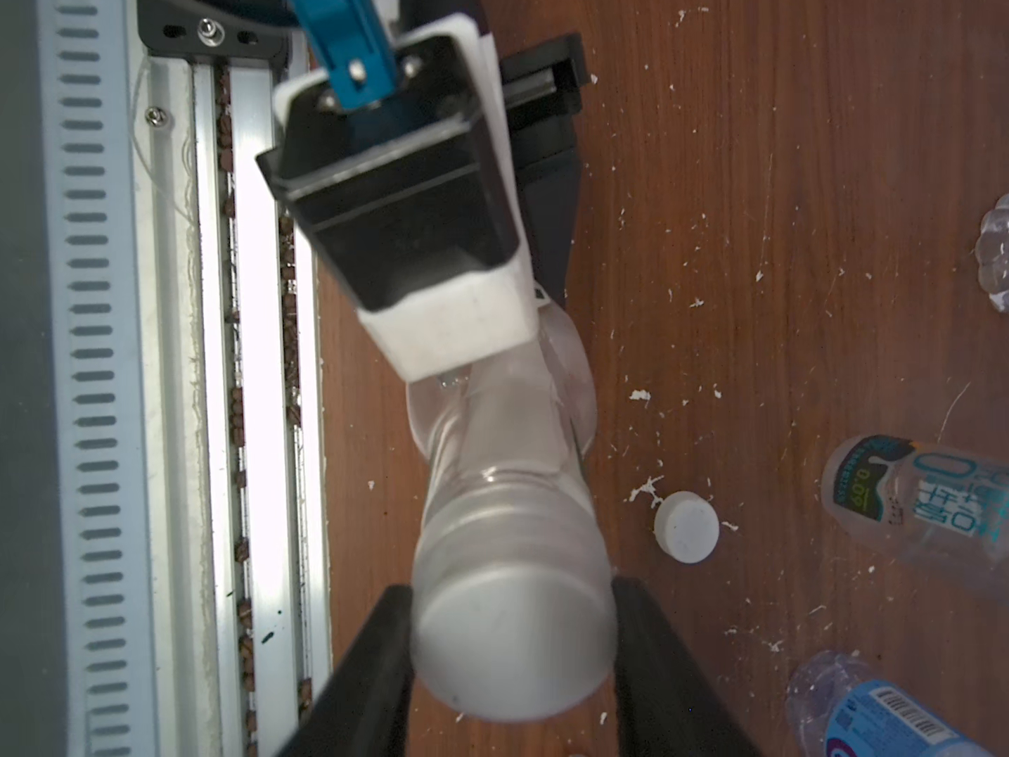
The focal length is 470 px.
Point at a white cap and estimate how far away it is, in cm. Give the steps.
Position in the image: (687, 518)
Edges: (657, 512), (716, 542)
Span in the image = √((716 - 657)² + (542 - 512)²) = 66 px
Real span ≈ 4.6 cm
Distance = focal length · real span / span in the image = 470 · 4.6 / 66 = 32.8 cm
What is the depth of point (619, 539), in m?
0.31
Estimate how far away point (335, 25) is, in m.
0.07
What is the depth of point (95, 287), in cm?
24.8
